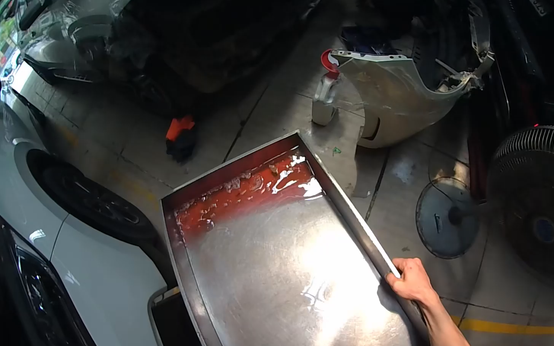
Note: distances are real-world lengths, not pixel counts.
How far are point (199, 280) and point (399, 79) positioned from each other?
33.22 inches

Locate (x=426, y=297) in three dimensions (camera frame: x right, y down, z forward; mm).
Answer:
(274, 235, 326)

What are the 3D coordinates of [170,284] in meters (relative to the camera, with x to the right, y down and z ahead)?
(-0.383, 0.379, 0.694)

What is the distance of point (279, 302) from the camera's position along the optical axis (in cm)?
51.5

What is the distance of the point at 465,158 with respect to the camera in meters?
1.10

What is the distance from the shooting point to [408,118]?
78.8 centimetres

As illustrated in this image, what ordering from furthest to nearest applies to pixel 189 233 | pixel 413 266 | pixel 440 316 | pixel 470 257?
pixel 470 257
pixel 189 233
pixel 413 266
pixel 440 316

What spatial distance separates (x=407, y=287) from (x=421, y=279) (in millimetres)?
32

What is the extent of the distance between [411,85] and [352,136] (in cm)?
60.4

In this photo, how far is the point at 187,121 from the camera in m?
1.24

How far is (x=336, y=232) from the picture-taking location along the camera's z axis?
0.58 m

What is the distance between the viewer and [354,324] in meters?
0.45

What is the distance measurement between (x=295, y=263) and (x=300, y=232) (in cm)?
8.4

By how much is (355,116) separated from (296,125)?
1.163 feet

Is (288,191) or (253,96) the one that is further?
(253,96)

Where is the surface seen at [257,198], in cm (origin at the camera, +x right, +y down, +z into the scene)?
(-5.5, 7.4, 67.5)

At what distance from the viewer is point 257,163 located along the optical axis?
69.8cm

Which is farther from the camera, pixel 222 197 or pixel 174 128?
pixel 174 128

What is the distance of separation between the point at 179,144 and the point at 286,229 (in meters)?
0.92

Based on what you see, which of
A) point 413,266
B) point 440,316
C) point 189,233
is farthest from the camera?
point 189,233

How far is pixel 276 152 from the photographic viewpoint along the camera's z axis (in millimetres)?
696

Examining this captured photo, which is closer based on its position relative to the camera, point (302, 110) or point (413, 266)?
point (413, 266)

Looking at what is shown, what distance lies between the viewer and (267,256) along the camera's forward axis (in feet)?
1.93
